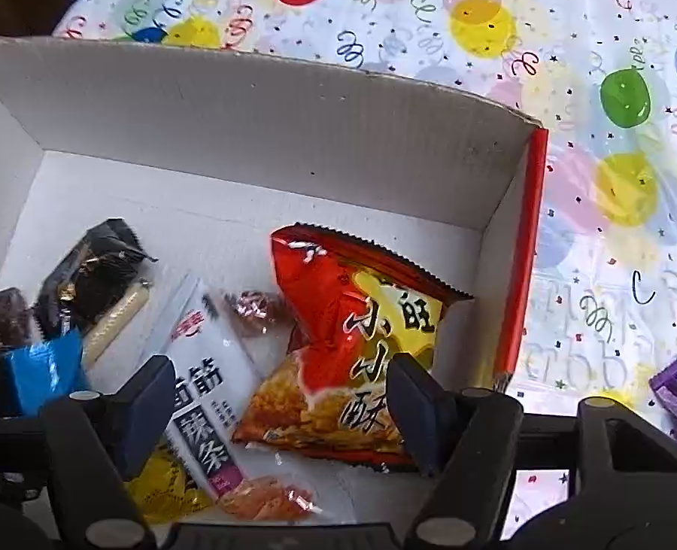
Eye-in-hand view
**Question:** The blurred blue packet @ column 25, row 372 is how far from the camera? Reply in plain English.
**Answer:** The camera is separated from the blurred blue packet @ column 25, row 372 by 192 mm.

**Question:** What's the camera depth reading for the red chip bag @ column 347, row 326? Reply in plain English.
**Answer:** Seen from the camera, the red chip bag @ column 347, row 326 lies at a depth of 211 mm.

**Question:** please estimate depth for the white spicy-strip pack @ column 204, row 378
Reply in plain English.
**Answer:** The white spicy-strip pack @ column 204, row 378 appears at a camera distance of 236 mm.

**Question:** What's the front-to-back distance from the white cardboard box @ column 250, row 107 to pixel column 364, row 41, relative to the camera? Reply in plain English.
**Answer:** Compared with the white cardboard box @ column 250, row 107, pixel column 364, row 41 is farther from the lens by 100 mm.

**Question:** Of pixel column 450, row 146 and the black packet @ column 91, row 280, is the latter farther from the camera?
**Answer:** Yes.

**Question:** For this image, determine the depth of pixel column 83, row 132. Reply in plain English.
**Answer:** The camera sees pixel column 83, row 132 at a depth of 286 mm.

